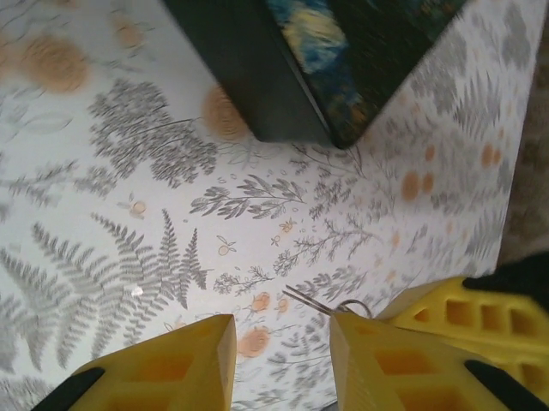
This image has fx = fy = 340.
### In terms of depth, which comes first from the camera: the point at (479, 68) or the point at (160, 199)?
point at (160, 199)

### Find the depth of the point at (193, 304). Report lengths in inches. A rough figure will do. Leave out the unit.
10

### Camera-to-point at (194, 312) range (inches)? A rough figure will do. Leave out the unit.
10

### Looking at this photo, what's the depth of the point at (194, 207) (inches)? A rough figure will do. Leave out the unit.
9

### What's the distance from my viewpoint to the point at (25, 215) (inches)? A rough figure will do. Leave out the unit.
7

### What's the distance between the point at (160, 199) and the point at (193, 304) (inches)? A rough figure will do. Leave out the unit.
3

